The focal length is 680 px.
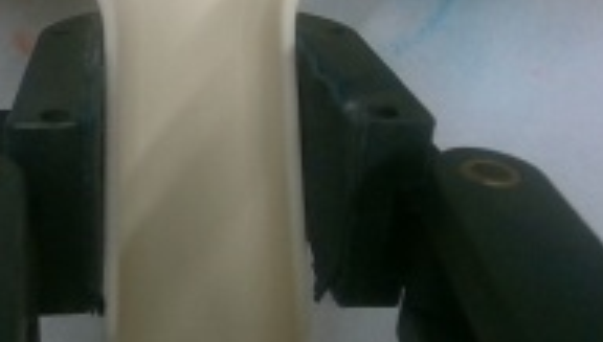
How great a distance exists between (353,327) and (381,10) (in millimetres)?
51

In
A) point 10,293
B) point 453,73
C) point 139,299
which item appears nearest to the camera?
point 10,293

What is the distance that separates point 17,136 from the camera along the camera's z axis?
0.199ft

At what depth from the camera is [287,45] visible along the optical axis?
0.290 feet

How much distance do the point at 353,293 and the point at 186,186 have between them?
0.103 feet

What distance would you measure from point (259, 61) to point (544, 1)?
51mm

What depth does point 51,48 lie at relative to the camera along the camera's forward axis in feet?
0.25

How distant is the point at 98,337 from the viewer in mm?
100

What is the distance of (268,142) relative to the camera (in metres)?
0.10

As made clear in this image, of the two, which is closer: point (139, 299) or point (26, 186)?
point (26, 186)

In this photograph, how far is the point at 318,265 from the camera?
83 millimetres

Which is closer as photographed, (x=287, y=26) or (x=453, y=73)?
(x=287, y=26)

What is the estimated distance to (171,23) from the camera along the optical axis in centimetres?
9.8

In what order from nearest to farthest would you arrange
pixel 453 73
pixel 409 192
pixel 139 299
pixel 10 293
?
1. pixel 10 293
2. pixel 409 192
3. pixel 139 299
4. pixel 453 73

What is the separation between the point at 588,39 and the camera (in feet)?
0.40

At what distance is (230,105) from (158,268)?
0.084 ft

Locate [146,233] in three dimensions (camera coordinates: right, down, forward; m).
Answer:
(-0.022, 0.009, 0.096)

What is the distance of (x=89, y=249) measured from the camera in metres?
0.07

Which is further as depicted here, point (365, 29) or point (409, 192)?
point (365, 29)

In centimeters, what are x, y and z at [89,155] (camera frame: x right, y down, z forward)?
(-2.0, -0.1, 6.3)

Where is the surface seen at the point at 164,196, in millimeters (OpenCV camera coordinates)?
(-20, 4, 97)

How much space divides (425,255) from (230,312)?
0.121 feet

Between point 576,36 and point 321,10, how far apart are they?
0.04 meters
